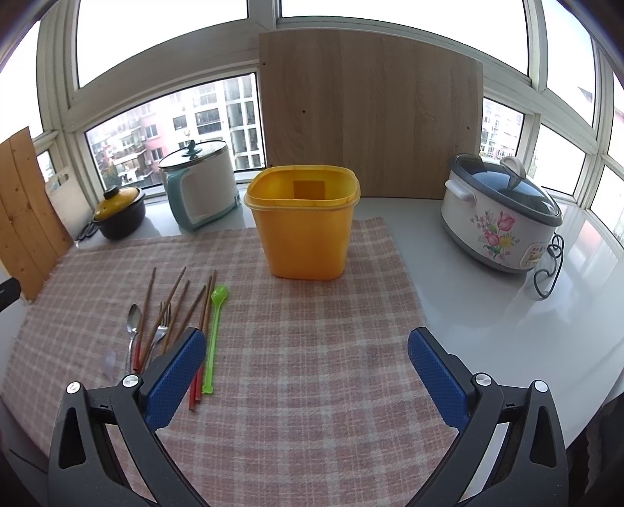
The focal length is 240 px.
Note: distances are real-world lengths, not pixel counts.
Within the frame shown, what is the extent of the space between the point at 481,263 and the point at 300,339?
1.201 feet

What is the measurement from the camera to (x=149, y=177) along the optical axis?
2.069ft

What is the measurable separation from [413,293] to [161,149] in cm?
75.7

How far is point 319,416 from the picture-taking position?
219 millimetres

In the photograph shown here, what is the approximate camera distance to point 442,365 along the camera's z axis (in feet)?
0.248

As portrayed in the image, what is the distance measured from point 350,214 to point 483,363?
277 mm

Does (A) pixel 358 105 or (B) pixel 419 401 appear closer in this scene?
(B) pixel 419 401

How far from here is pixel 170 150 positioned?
0.585 m

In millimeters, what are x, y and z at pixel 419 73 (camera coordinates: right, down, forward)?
(254, -422, 377)

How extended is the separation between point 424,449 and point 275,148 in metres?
0.586

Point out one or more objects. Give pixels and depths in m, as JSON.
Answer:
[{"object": "floral slow cooker", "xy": [501, 220], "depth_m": 0.289}, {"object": "green plastic spoon", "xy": [213, 332], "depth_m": 0.302}]

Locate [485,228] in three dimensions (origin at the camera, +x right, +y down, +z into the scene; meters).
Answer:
(0.299, -0.053, 0.320)

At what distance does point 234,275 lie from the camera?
1.245ft

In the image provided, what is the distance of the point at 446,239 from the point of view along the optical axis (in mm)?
432

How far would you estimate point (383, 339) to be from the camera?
283 millimetres

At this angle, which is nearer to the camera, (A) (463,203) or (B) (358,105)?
(A) (463,203)

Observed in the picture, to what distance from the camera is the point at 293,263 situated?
34.0 cm

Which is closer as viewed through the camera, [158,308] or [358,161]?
[158,308]
